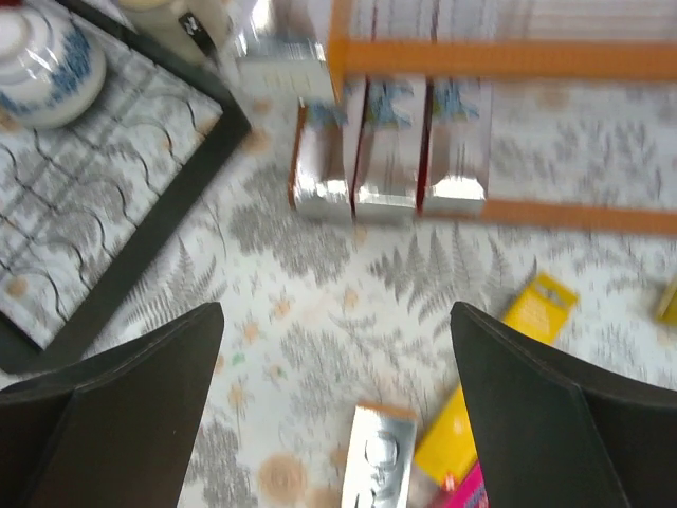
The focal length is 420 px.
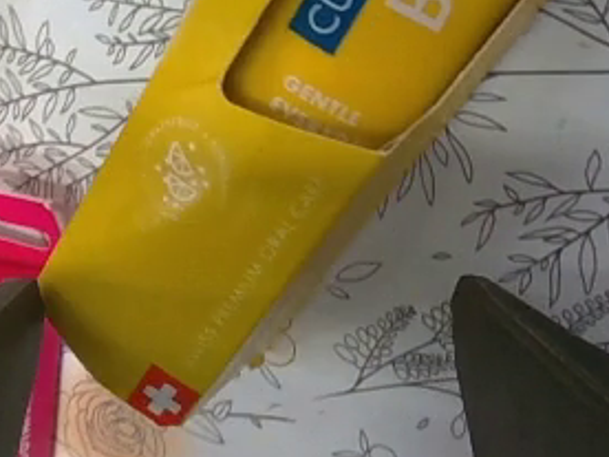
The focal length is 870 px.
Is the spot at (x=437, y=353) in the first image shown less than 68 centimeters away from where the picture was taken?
Yes

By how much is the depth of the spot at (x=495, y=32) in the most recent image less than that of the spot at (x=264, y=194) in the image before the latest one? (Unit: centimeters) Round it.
28 centimeters

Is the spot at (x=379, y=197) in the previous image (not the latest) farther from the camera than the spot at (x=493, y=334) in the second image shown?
Yes

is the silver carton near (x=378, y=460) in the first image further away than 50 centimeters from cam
No

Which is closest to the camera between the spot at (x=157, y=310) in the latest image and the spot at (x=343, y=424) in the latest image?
The spot at (x=157, y=310) in the latest image

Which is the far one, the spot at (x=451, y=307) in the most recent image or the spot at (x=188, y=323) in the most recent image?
The spot at (x=451, y=307) in the most recent image

